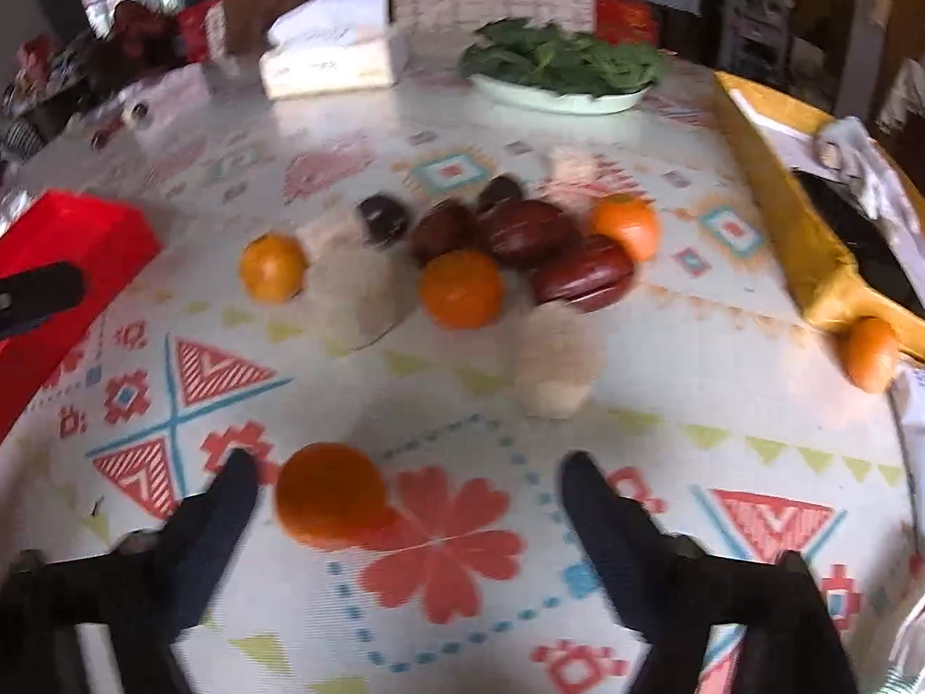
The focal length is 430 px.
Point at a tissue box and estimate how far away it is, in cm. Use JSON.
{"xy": [292, 69], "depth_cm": 37.5}
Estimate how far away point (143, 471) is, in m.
0.152
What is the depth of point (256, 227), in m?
0.249
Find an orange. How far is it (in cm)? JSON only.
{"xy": [460, 283], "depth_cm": 16.1}
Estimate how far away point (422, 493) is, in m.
0.138
